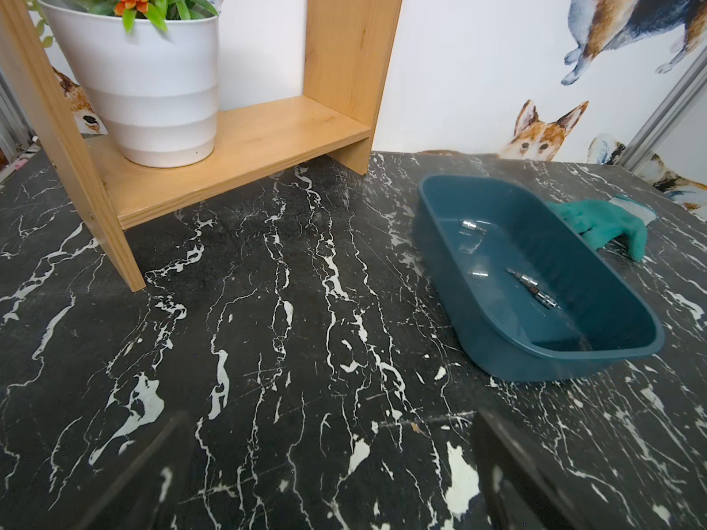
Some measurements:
> Depth estimate for the surface at (237, 278), please.
30.2 cm
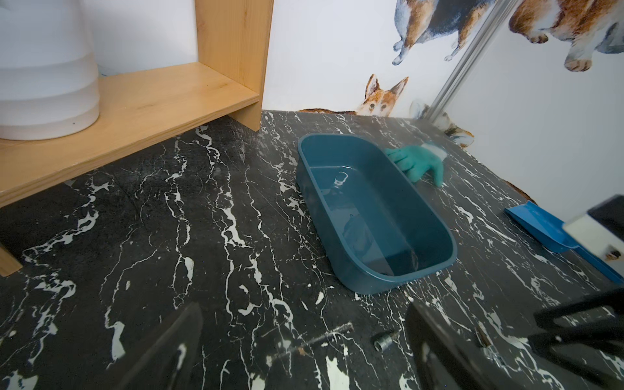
> Depth estimate for the surface at (500, 65), please.
62.6 cm
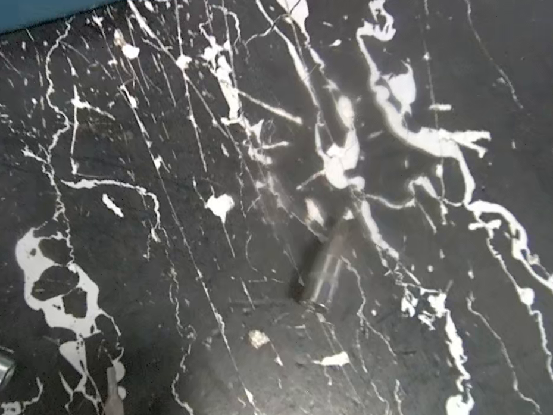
> Depth estimate for the surface at (472, 231), please.
20.1 cm
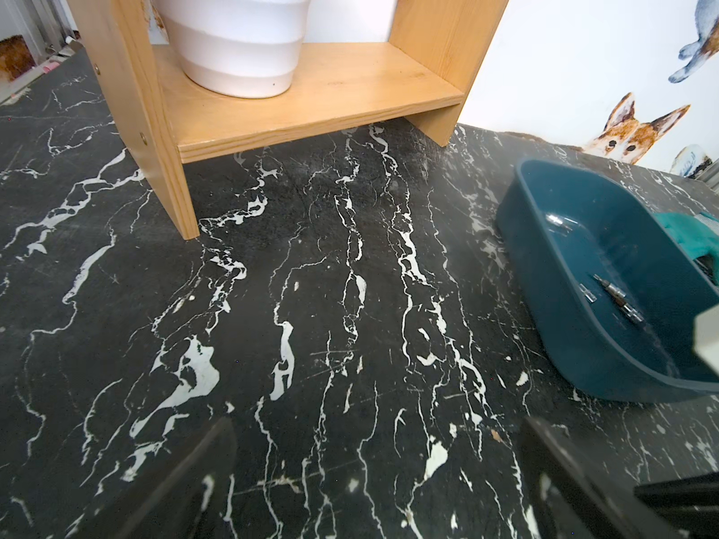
> Depth estimate for the surface at (717, 311), please.
11.9 cm
